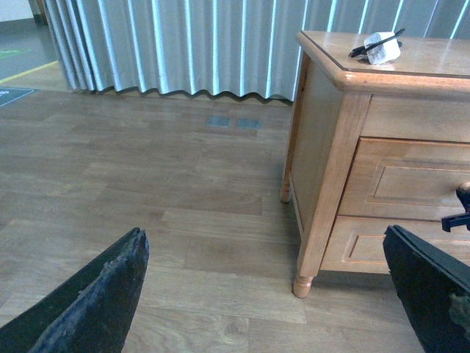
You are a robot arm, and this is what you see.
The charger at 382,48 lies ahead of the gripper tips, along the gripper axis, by 33.9 centimeters.
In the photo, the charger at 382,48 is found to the right of the gripper.
